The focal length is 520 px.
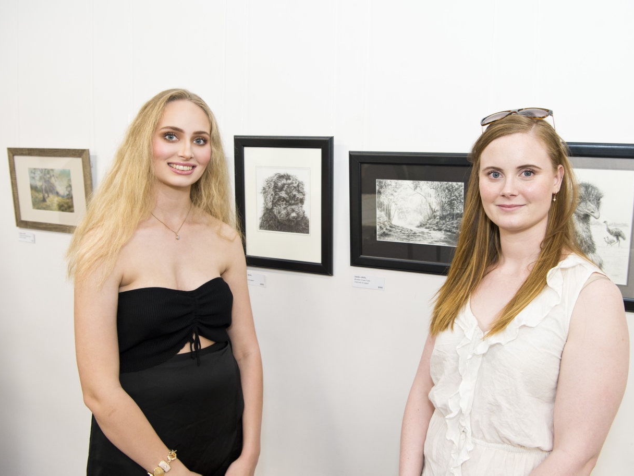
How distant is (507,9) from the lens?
2.11 metres

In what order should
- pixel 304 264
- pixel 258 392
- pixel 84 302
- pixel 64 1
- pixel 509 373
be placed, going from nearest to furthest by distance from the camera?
pixel 509 373, pixel 84 302, pixel 258 392, pixel 304 264, pixel 64 1

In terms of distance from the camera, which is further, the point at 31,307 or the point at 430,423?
the point at 31,307

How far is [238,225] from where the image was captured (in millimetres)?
2837

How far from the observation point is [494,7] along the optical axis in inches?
84.1

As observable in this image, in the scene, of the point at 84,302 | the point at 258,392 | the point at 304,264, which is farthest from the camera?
the point at 304,264

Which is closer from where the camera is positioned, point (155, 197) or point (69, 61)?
point (155, 197)

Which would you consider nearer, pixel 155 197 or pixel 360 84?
pixel 155 197

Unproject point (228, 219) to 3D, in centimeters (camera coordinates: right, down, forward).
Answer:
(-39, -8, 231)

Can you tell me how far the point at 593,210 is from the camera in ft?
6.71

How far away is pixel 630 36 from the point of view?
75.8 inches

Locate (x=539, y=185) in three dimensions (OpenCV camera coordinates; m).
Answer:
(0.64, -0.15, 1.49)

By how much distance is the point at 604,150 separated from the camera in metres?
1.99

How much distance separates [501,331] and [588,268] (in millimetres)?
295

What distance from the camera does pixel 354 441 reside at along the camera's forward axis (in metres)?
2.71

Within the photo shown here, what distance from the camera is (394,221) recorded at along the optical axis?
8.03ft

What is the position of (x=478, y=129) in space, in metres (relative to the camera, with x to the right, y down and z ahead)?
(0.69, -0.46, 2.22)

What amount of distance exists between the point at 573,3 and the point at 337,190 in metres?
1.26

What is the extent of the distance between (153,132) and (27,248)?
7.98ft

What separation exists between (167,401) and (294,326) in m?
1.02

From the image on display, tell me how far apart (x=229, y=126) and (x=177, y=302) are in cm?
129

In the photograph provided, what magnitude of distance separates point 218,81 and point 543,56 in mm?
1654

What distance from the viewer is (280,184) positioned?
2710mm
